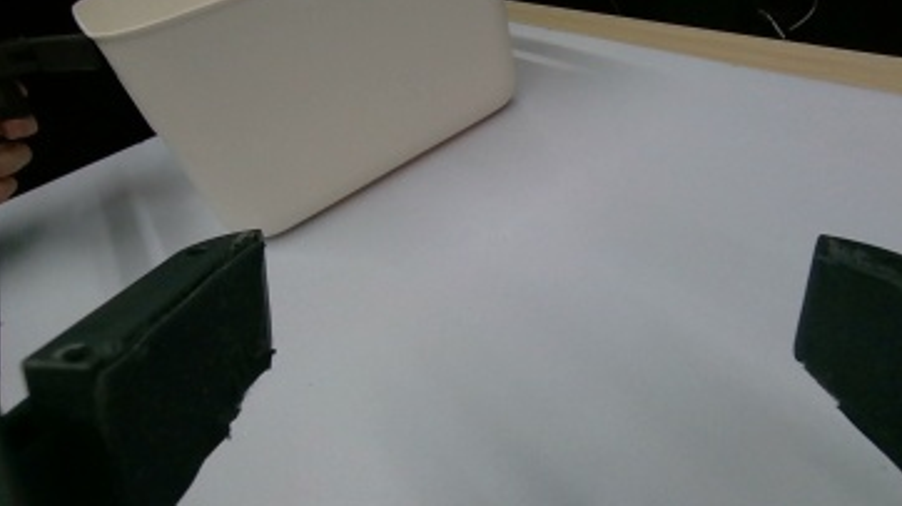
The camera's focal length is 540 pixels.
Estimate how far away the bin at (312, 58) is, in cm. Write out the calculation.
True span ≈ 23.2 cm
Edges: (151, 125), (503, 8)
Span in the image = sqrt((503 - 151)^2 + (125 - 8)^2) = 371 px
Depth = focal length * true span / span in the image = 540 * 23.2 / 371 = 33.8 cm
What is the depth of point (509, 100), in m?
0.423
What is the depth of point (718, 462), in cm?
18.8
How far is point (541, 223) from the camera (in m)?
0.311
